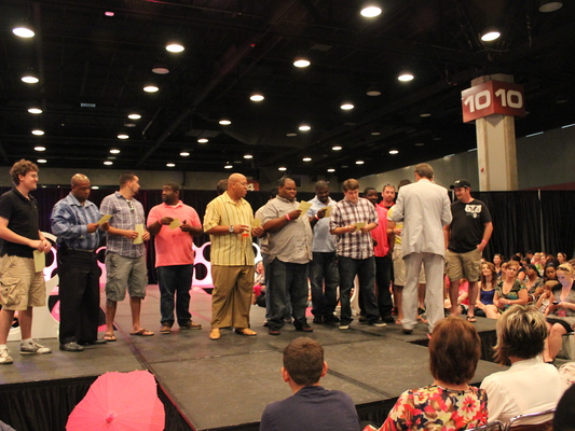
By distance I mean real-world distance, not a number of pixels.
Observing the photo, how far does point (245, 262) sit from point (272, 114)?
29.4 ft

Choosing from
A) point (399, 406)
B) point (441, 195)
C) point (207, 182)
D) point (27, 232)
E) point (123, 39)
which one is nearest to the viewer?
point (399, 406)

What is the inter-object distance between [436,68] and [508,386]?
867 centimetres

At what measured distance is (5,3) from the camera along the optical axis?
7394 mm

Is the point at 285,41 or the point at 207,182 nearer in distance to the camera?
the point at 285,41

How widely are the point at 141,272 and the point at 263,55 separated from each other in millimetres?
5010

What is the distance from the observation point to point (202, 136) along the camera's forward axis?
14140 mm

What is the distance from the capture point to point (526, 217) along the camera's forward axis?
10322 mm

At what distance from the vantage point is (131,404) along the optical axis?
2651 mm

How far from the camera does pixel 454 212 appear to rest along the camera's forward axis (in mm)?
5191

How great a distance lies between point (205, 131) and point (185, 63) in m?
3.56

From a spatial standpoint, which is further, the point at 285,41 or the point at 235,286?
the point at 285,41

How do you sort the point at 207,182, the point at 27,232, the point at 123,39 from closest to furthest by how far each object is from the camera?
the point at 27,232 < the point at 123,39 < the point at 207,182

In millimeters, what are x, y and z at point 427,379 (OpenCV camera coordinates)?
(836, 981, 3178)

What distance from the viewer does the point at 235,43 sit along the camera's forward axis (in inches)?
342

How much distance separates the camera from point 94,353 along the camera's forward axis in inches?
155

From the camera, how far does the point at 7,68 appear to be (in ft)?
32.5

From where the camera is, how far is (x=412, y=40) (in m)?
8.84

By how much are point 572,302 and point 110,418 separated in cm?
435

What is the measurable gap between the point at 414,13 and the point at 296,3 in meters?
2.11

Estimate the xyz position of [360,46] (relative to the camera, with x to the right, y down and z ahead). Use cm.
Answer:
(112, -258, 815)

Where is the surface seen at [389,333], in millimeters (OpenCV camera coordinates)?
(898, 1035, 4667)
